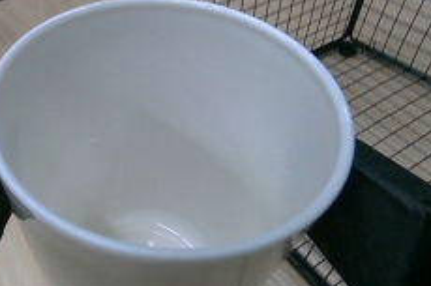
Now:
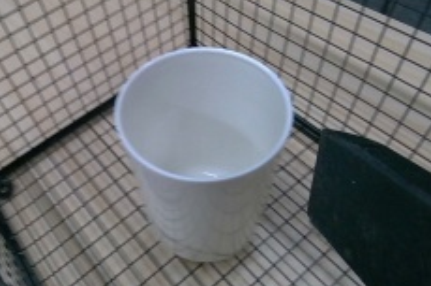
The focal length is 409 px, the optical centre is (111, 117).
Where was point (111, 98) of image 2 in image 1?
hidden
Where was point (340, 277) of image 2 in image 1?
out of view
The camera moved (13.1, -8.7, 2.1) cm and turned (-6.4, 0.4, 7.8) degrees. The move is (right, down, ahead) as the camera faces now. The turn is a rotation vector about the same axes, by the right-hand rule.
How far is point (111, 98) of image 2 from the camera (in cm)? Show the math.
Match in image 1: hidden, so can't triangulate
Depth by eye: about 32.7 cm
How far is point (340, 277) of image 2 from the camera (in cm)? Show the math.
Match in image 1: out of view, so can't triangulate
Depth by eye: about 21.7 cm
